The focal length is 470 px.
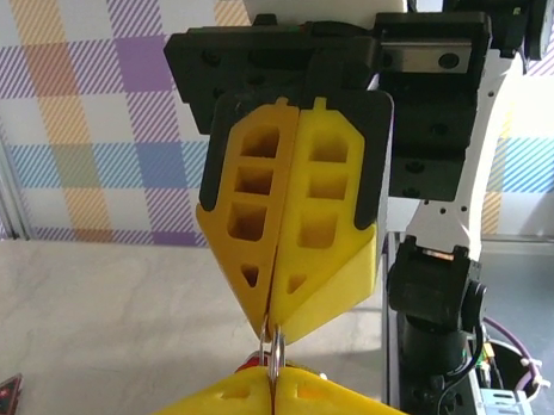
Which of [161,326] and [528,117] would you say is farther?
[528,117]

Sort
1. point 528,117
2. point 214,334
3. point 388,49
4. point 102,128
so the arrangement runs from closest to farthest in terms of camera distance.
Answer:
point 388,49 < point 214,334 < point 528,117 < point 102,128

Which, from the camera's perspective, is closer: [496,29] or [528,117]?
[496,29]

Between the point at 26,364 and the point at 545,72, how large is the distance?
2.554 ft

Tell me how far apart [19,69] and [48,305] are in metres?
0.433

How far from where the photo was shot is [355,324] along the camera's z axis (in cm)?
58.4

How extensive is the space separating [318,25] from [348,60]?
2.5 centimetres

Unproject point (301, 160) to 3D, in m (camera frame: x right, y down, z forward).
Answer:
(0.007, -0.013, 0.129)

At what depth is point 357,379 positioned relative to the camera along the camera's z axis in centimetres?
49.9

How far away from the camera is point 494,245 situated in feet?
2.421

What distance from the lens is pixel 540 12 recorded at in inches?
16.27

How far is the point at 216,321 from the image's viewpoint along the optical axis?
608 millimetres

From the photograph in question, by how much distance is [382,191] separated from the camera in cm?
12.4

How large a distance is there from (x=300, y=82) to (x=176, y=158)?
0.715 metres

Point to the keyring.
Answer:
[272,351]

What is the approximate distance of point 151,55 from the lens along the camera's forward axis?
764mm

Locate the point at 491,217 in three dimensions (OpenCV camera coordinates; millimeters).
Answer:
(343, 17, 754)

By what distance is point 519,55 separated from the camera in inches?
16.98
